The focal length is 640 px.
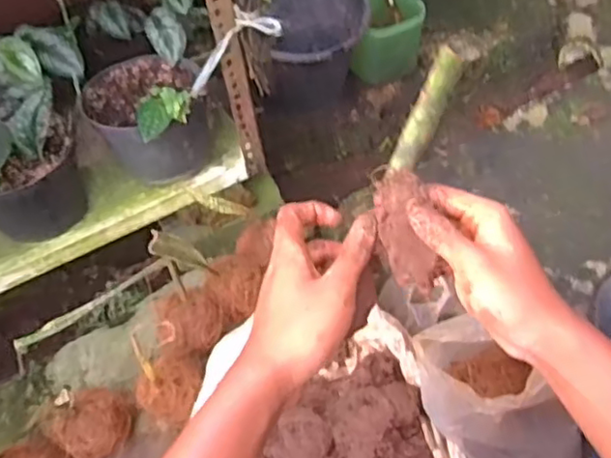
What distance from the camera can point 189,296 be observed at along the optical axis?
0.956m

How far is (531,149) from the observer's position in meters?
1.218

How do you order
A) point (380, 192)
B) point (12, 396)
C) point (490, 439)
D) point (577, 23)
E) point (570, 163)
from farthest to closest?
point (577, 23) > point (570, 163) > point (12, 396) > point (490, 439) > point (380, 192)

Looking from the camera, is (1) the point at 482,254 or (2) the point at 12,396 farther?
(2) the point at 12,396

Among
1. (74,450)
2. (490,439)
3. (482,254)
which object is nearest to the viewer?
(482,254)

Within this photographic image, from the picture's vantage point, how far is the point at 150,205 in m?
1.005

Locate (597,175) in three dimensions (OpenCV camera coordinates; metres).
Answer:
(0.557, -0.103, 1.170)

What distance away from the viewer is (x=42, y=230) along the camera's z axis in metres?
0.969

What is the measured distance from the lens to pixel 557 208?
114.5 centimetres

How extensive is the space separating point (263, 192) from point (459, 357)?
45.4 cm

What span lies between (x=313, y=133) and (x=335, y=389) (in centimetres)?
63.2

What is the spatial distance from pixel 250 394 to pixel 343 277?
9.7 centimetres

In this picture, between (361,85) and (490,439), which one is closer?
(490,439)

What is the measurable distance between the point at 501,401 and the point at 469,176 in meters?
0.637

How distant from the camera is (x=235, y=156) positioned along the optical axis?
3.509 feet

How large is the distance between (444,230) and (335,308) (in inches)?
3.45

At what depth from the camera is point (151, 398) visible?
2.898ft

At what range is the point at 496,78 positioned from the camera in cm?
150.7

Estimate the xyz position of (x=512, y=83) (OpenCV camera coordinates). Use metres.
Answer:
(0.512, -0.359, 1.544)

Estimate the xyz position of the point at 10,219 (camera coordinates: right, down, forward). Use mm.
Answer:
(-410, -12, 956)

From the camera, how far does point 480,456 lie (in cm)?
75.7

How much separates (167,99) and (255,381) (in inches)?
22.47

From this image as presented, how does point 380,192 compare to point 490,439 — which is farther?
point 490,439
